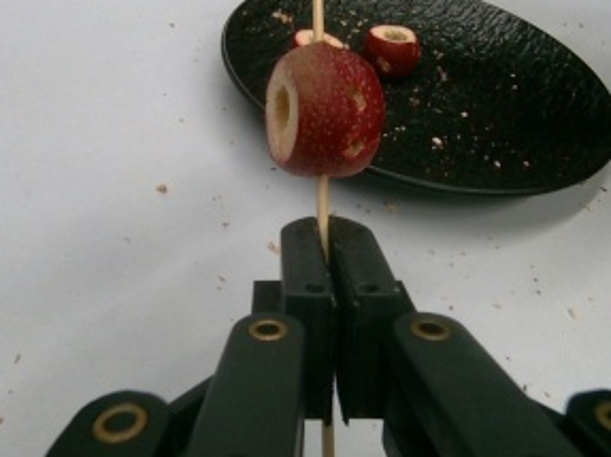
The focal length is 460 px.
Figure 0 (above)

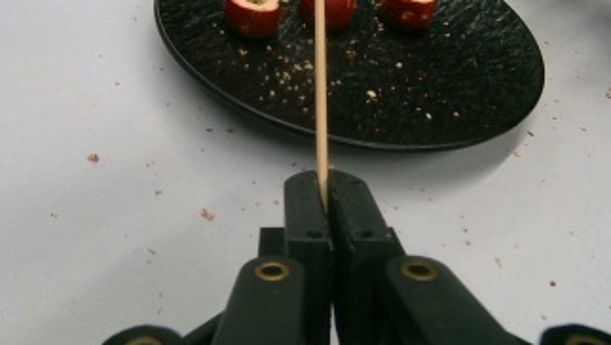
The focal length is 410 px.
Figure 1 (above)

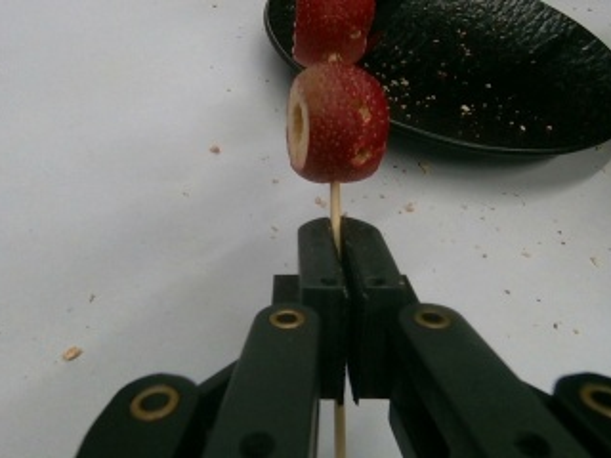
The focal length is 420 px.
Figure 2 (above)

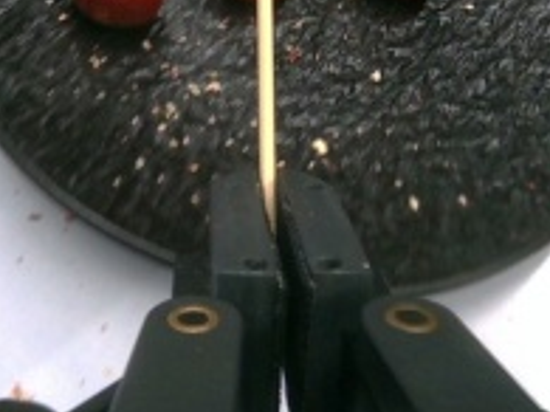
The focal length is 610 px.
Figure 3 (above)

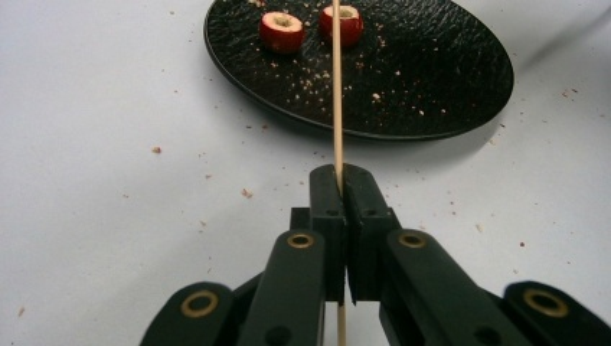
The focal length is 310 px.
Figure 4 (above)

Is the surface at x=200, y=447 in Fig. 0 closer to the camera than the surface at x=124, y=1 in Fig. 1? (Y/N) Y.
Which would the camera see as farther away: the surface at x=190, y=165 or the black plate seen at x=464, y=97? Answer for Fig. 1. The black plate seen at x=464, y=97.
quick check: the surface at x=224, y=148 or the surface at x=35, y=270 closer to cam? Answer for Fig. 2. The surface at x=35, y=270.
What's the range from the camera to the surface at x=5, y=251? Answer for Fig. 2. About 141 mm.
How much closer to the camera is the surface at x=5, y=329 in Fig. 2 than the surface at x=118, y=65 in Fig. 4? 76 mm.
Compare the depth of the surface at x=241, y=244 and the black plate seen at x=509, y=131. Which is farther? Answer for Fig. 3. The black plate seen at x=509, y=131.
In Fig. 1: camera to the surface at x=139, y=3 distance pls About 241 mm.
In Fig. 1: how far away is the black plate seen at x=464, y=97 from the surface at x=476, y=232 About 71 mm.
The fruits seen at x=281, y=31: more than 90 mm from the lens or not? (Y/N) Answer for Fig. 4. Y.
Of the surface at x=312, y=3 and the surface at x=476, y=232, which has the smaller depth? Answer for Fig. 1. The surface at x=476, y=232.
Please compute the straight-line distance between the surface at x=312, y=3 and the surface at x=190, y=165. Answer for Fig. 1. About 117 mm.
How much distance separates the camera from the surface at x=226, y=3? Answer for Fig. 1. About 206 mm.
